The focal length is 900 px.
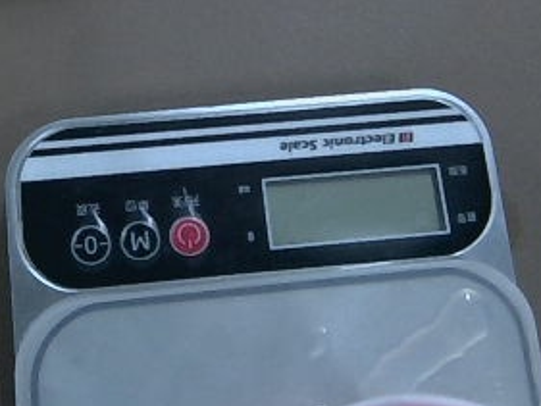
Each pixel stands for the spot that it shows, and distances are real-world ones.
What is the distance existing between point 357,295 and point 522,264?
75 millimetres

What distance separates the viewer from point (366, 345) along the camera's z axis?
0.249 meters

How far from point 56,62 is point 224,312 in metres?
0.104

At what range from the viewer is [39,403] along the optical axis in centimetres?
23.6

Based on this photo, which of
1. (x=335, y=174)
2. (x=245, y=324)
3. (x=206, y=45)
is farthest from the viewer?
(x=206, y=45)

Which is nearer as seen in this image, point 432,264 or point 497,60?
point 432,264

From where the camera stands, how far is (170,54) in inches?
11.53

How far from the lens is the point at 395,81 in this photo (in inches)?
11.93

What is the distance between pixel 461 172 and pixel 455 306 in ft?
0.148

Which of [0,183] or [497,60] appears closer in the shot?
[0,183]

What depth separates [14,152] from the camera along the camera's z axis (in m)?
0.260

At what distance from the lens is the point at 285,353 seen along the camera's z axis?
0.246 metres

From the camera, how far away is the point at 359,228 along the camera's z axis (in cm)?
27.1

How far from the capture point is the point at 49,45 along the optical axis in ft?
0.942

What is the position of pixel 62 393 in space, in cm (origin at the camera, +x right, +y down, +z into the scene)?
(-5.5, 5.1, 23.7)

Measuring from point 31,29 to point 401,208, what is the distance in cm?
13.2

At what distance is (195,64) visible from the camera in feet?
0.963

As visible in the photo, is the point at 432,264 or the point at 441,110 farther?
the point at 441,110

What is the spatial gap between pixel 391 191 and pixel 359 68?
0.164 ft

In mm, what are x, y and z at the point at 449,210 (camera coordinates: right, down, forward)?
(53, 2, 277)

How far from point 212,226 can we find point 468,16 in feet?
0.390

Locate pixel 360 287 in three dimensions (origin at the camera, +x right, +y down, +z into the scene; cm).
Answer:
(2.4, 2.3, 25.2)

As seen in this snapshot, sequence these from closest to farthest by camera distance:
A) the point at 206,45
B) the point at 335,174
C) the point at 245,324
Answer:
the point at 245,324 → the point at 335,174 → the point at 206,45
